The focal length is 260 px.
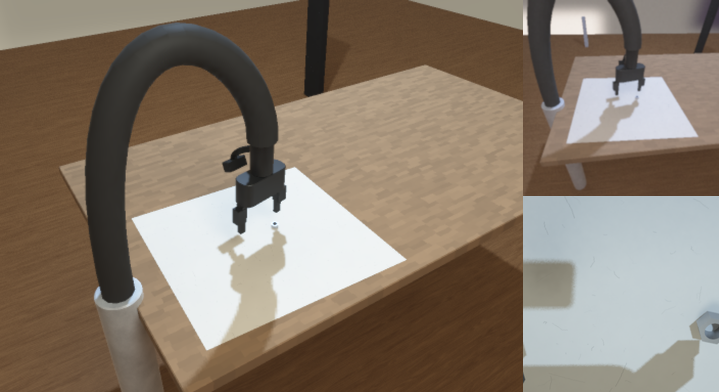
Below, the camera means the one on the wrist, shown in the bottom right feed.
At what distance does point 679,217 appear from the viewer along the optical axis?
12.7 cm

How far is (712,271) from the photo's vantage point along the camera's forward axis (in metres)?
0.137

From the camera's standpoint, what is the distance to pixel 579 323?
0.525 feet

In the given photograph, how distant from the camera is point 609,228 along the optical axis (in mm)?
134

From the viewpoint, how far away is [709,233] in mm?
129

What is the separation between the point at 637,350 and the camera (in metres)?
0.164

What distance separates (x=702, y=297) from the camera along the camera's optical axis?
0.474ft

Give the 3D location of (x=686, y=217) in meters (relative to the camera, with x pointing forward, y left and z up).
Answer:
(0.127, -0.034, 0.039)

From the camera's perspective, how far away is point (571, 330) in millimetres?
163

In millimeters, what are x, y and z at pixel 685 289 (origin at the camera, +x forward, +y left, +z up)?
(144, -37, 2)

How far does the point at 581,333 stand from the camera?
16.3 cm
